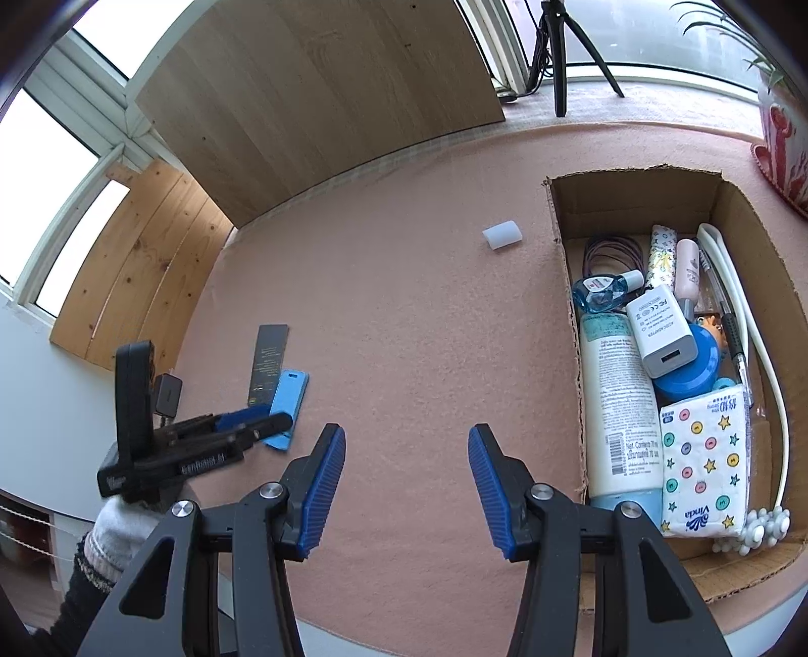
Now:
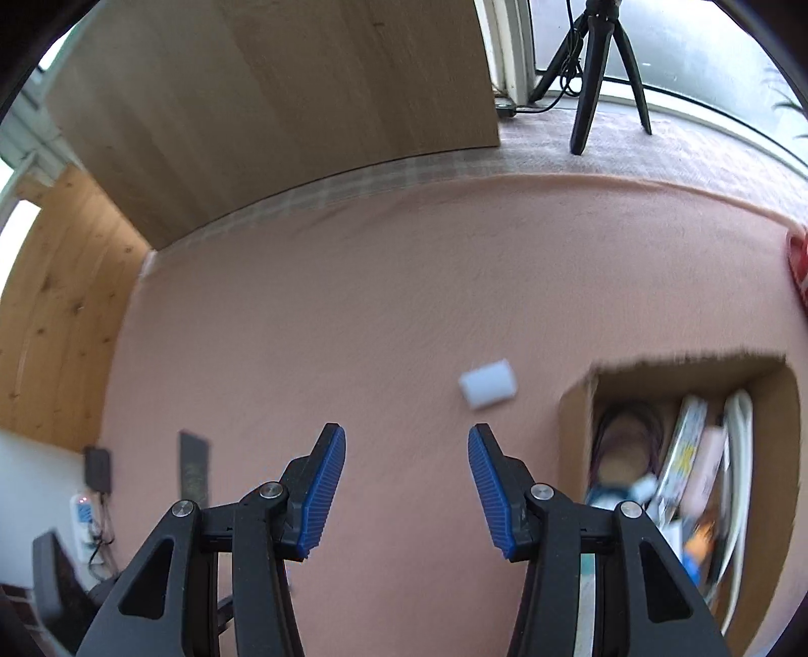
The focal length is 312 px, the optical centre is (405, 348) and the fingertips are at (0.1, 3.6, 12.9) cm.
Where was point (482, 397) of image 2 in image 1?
[500, 241]
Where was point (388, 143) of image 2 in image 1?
[426, 127]
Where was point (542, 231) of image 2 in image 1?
[535, 160]
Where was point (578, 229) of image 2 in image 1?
[560, 156]
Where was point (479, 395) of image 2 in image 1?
[498, 240]
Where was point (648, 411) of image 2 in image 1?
[625, 240]
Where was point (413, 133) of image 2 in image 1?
[443, 117]
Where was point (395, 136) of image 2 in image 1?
[431, 121]
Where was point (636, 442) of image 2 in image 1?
[619, 258]
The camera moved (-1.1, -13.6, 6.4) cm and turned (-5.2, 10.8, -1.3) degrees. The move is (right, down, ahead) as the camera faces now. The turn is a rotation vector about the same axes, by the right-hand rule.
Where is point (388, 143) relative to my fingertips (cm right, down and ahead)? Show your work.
Match in image 1: (426, 127)
Lens distortion: too large to triangulate
Depth by eye ≈ 25.7 cm
Right of the camera ≈ -1.7 cm
Down from the camera ≈ -20.0 cm
Offset = (right, down, depth) - fingertips = (-1.7, -20.0, 25.7) - (0.1, 3.6, 12.9) = (-1.8, -23.6, 12.8) cm
Between the fingers? no
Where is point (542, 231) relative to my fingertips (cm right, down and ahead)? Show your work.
Match in image 1: (535, 160)
Lens distortion: too large to triangulate
Depth by eye ≈ 20.6 cm
Right of the camera ≈ 10.3 cm
Down from the camera ≈ -8.8 cm
Offset = (right, down, depth) - fingertips = (10.3, -8.8, 20.6) - (0.1, 3.6, 12.9) = (10.2, -12.4, 7.7) cm
Between the fingers? no
